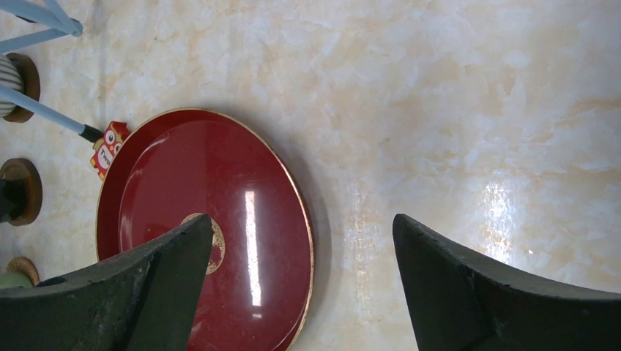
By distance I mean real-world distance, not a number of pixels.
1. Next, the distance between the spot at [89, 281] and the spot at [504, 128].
My estimate is 0.271 m.
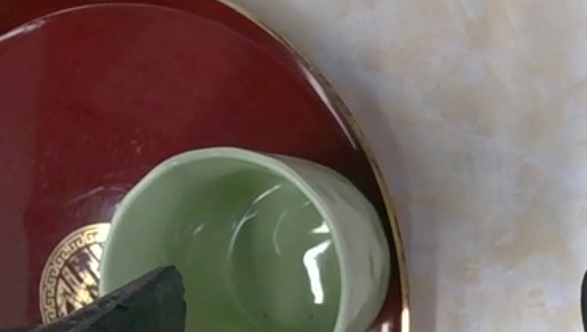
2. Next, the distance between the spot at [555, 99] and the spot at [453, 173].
My estimate is 0.053 m.
